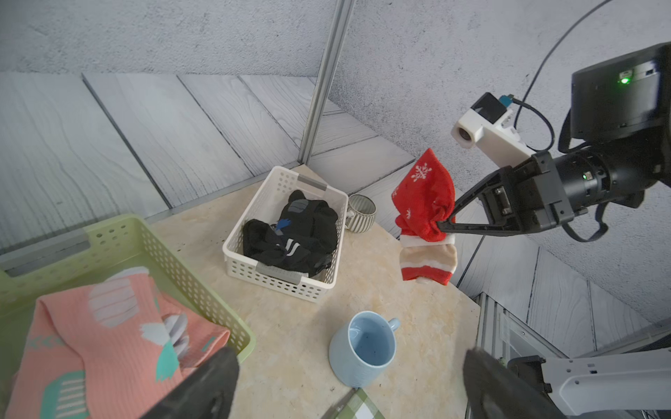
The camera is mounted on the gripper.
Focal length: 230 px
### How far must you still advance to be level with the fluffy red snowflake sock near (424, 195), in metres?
About 0.191 m.

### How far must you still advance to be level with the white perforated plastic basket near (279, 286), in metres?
About 0.291 m.

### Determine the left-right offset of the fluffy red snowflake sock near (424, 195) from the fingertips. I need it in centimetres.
That's 9.3 cm right.

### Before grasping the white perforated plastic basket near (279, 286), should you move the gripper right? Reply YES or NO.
NO

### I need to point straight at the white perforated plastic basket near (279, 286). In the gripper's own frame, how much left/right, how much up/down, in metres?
It's 0.124 m left and 0.224 m down in the gripper's frame.

